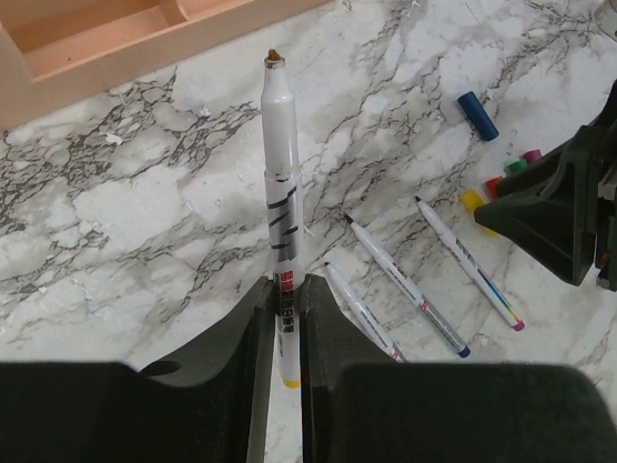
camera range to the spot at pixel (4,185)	23.0 cm
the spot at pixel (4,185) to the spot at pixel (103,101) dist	6.9 cm
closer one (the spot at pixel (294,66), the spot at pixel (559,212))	the spot at pixel (559,212)
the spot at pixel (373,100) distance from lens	30.8 cm
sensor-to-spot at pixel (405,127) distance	31.5 cm
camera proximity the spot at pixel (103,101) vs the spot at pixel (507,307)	the spot at pixel (103,101)
